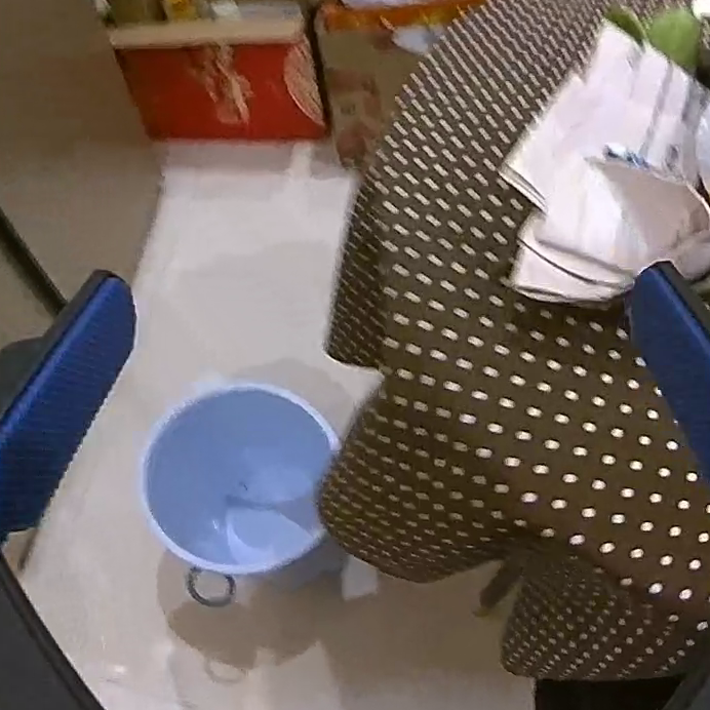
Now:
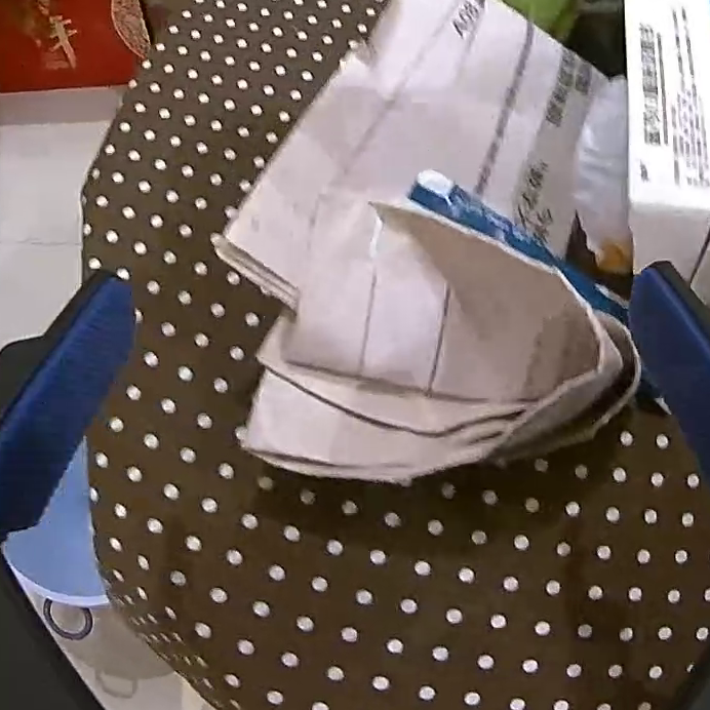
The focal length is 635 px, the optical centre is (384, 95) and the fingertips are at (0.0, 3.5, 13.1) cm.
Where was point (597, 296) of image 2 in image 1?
out of view
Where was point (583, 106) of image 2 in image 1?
[701, 109]
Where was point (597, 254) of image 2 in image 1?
[709, 192]
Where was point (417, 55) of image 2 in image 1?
[607, 77]
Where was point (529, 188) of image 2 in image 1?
[670, 158]
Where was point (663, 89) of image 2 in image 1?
out of view
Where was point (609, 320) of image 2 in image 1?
out of view
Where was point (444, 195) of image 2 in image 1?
[623, 156]
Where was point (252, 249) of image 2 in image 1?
[521, 175]
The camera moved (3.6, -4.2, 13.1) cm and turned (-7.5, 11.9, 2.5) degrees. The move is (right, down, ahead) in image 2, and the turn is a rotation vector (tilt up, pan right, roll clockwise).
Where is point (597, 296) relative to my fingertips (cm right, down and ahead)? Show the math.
Match in image 1: out of view, so can't triangulate
Estimated depth ≈ 16.4 cm
Right of the camera ≈ 6.0 cm
Down from the camera ≈ 5.6 cm
Offset = (right, down, depth) - fingertips = (6.0, 5.6, 16.4) - (0.0, 3.5, 13.1) = (6.0, 2.1, 3.3) cm
Would the fingertips close on that exact spot? no
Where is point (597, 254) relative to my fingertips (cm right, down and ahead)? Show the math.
Match in image 1: (709, 192)
Lens distortion: large, but it has little effect on this depth
Corrected for the turn = (709, 192) rotated by (7.5, -11.9, -2.5) degrees = (556, 93)
Parallax in y = 93 - 254 = -161 px
Pixels from centre = 93 - 95 = -2 px
Depth = (focal length · move down - pixels from centre · move ahead) / parallax = (635 · (-4.2) - (-2) · 13.1) / (-161) = (-2667 - (-26.2)) / (-161) = -2640.8 / (-161) = 16.4 cm
Right of the camera ≈ 5.9 cm
Down from the camera ≈ 4.4 cm
Offset = (right, down, depth) - fingertips = (5.9, 4.4, 16.4) - (0.0, 3.5, 13.1) = (5.9, 0.9, 3.3) cm
Would the fingertips close on that exact spot? no
